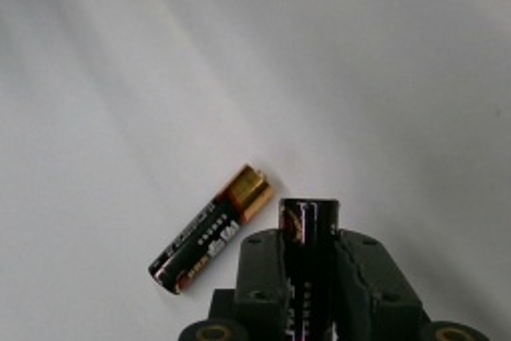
The width across the black-and-copper battery at pixel x=197, y=245 works out to 1.3 cm.
The maximum extent of the black-and-copper battery at pixel x=197, y=245 is roughly 4.9 cm.
The depth at the black-and-copper battery at pixel x=197, y=245 is 14.2 cm.
